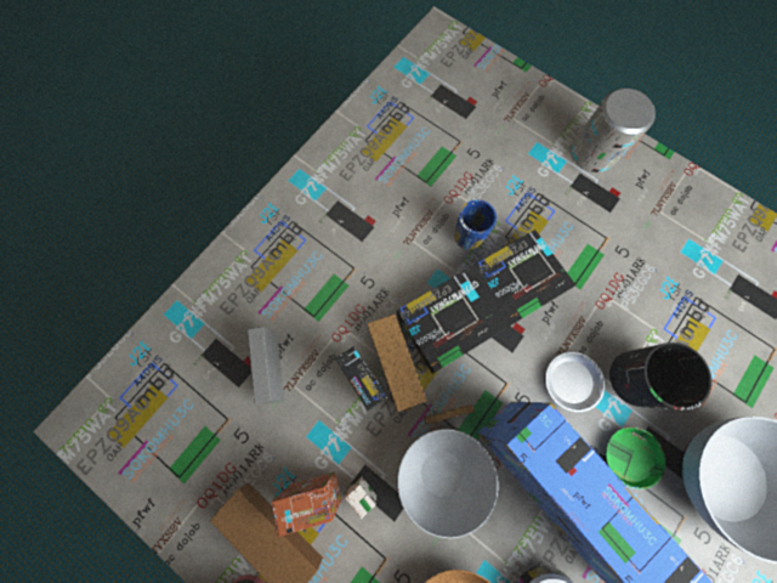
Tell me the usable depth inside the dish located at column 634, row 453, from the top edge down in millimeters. 12
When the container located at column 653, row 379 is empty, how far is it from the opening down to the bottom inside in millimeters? 77
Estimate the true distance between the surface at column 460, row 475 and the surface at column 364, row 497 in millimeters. 136
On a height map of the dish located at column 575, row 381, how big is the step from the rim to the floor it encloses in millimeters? 10
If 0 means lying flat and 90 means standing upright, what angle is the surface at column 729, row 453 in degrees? 0
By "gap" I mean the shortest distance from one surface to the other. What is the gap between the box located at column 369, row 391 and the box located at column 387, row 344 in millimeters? 7
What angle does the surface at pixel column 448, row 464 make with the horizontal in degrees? 0
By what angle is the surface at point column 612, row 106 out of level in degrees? 2
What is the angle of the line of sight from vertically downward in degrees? 14
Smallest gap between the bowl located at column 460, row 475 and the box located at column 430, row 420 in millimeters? 14
